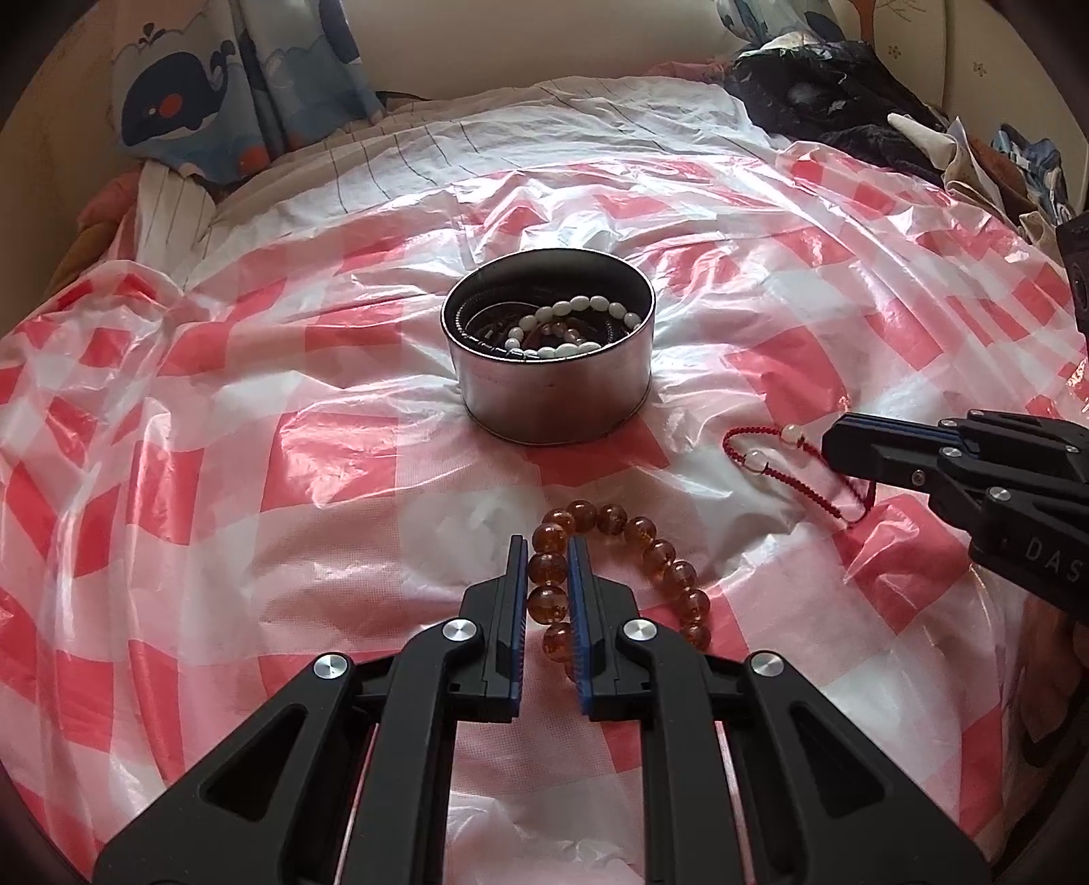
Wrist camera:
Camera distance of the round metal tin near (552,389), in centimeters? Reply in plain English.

The round metal tin near (552,389) has a depth from the camera of 16.3 cm.

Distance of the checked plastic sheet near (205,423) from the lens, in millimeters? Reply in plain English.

From the lens, the checked plastic sheet near (205,423) is about 175 mm away.

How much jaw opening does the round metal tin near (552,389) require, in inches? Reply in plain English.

The round metal tin near (552,389) is roughly 3.4 in across.

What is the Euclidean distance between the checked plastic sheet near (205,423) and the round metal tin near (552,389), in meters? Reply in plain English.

The Euclidean distance from the checked plastic sheet near (205,423) to the round metal tin near (552,389) measures 0.188 m.

